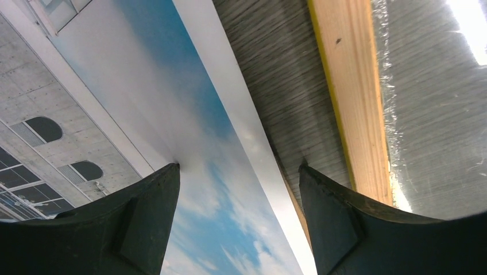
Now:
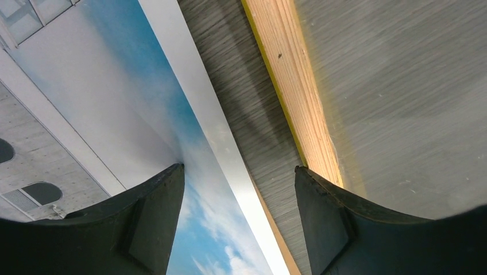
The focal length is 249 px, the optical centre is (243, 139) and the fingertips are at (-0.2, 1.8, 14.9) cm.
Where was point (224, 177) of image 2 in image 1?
[255, 174]
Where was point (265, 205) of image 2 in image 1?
[297, 206]
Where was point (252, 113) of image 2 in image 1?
[292, 107]
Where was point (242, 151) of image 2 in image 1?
[275, 149]
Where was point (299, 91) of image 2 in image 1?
[356, 86]
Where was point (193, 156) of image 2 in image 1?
[223, 149]
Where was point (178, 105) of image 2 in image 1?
[206, 97]
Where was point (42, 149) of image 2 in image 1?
[84, 131]
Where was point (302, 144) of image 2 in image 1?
[350, 148]
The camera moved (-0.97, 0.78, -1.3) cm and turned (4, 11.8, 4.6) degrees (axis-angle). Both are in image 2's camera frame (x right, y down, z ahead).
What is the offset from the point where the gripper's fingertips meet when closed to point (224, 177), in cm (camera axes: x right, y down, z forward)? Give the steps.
Same point in image 1: (255, 174)
Lens distortion: small
With the camera's turn undone = (255, 174) rotated by (-4, -11.8, -4.6) degrees = (207, 193)
Shift in x = 207 − 224 = -17 px
Pixels from centre = 207 − 243 = -36 px
Depth = (focal length × move right − pixels from centre × move ahead) ÷ shift = (249 × (-0.97) − (-36) × (-1.3)) ÷ (-17) = (-241.53 − 46.8) ÷ (-17) = -288.33 ÷ (-17) = 17.0 cm
Right of the camera = (x − centre x) × depth ÷ focal length = (224 − 243) × 17.0 ÷ 249 = -1.3 cm
Down from the camera = (y − centre y) × depth ÷ focal length = (177 − 139) × 17.0 ÷ 249 = 2.6 cm
From the fingertips = (right, down, depth) − fingertips = (-1.3, 2.6, 17.0) − (-0.2, 1.8, 14.9) = (-1.1, 0.8, 2.1) cm
Would the fingertips close on that exact spot? no
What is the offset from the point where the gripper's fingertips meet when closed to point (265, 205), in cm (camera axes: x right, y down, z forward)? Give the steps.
Same point in image 1: (297, 206)
Lens distortion: small
With the camera's turn undone = (297, 206) rotated by (-4, -11.8, -4.6) degrees = (251, 221)
Shift in y = 221 − 205 = 16 px
Pixels from centre = 221 − 139 = 82 px
Depth = (focal length × move down − pixels from centre × move ahead) ÷ shift = (249 × 0.78 − 82 × (-1.3)) ÷ 16 = (194.22 − (-106.6)) ÷ 16 = 300.82 ÷ 16 = 18.8 cm
Right of the camera = (x − centre x) × depth ÷ focal length = (265 − 243) × 18.8 ÷ 249 = 1.7 cm
Down from the camera = (y − centre y) × depth ÷ focal length = (205 − 139) × 18.8 ÷ 249 = 5.0 cm
From the fingertips = (right, down, depth) − fingertips = (1.7, 5.0, 18.8) − (-0.2, 1.8, 14.9) = (1.9, 3.2, 3.9) cm
Would the fingertips close on that exact spot? no
